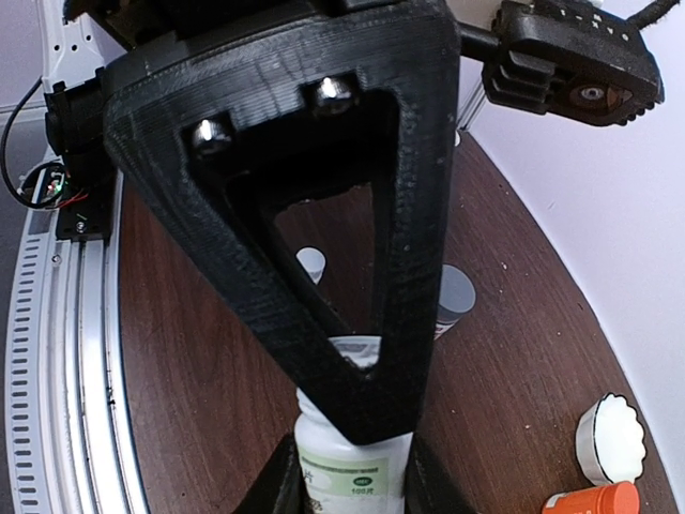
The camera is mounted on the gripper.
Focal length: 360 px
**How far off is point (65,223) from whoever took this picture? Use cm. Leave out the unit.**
32.7

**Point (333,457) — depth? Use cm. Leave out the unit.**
6.7

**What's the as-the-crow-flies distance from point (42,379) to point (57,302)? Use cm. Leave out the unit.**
8.2

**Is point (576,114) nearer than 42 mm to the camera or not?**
no

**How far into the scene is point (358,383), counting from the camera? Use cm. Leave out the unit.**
6.2

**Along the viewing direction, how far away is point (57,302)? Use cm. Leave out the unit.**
28.3

